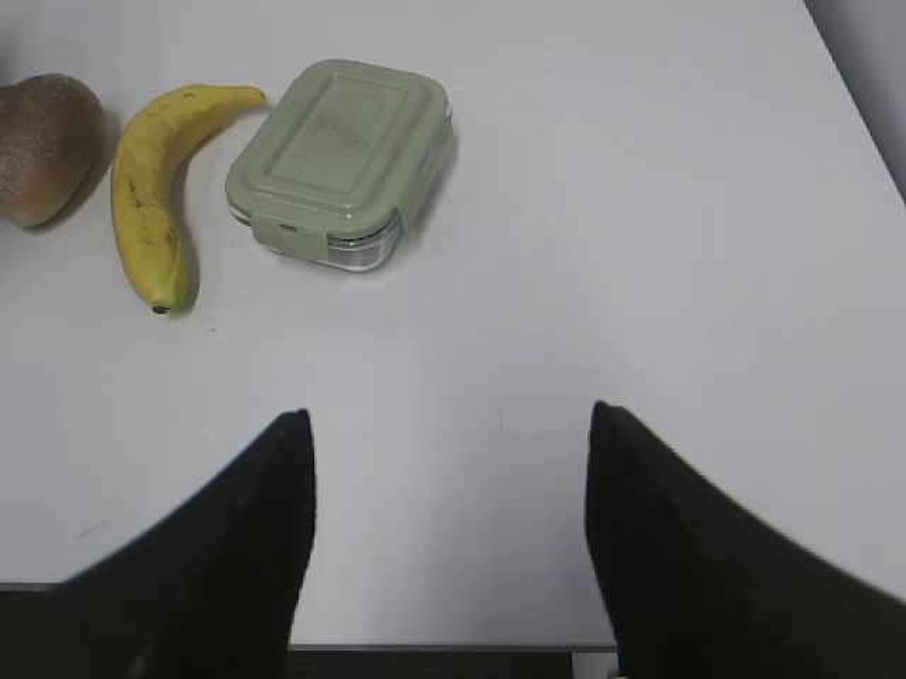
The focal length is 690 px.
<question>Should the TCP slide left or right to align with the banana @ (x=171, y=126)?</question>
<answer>Left</answer>
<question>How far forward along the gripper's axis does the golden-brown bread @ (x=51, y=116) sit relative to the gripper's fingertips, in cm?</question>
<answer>34.8 centimetres</answer>
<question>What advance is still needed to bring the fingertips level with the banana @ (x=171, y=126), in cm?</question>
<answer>37.4 centimetres</answer>
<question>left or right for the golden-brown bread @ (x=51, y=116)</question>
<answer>Left</answer>
